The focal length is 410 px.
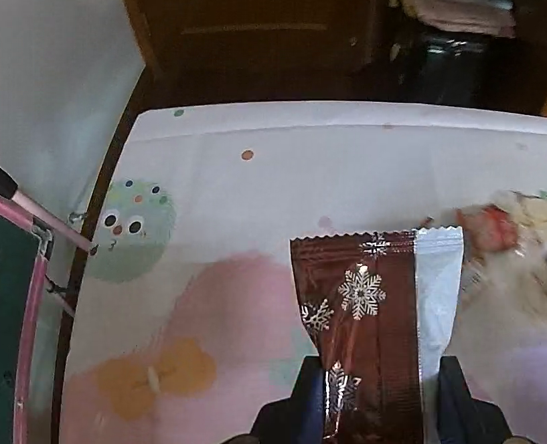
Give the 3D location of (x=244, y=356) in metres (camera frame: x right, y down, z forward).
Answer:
(-0.026, 0.105, 0.316)

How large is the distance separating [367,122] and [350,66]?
1134 millimetres

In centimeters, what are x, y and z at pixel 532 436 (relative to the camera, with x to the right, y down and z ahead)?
(19.4, 16.7, 24.0)

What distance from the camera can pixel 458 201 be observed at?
0.359 m

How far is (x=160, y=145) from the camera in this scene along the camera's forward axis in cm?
44.9

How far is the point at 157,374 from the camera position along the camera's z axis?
31.9 cm

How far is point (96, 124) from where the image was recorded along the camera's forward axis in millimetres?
1243

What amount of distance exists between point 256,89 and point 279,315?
1.263m

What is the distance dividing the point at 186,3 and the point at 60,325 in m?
1.096

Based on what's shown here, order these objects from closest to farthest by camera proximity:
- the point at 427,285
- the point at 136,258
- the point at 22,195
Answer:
1. the point at 427,285
2. the point at 136,258
3. the point at 22,195

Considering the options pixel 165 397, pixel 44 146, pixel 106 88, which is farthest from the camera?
pixel 106 88

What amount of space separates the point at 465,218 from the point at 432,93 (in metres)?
0.892

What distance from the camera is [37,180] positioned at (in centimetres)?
96.7

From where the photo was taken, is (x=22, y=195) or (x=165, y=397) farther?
(x=22, y=195)

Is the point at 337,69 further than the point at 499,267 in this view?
Yes

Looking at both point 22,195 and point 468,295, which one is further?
point 22,195

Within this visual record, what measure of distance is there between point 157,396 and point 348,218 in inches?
8.95

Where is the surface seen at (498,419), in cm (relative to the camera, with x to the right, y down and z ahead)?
(4.8, 4.4, 7.3)

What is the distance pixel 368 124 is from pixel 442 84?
2.556 ft

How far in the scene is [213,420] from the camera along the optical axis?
0.293m

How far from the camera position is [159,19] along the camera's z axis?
1.362 meters

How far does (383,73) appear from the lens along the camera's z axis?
1415 millimetres

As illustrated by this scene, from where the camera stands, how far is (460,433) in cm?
7.3
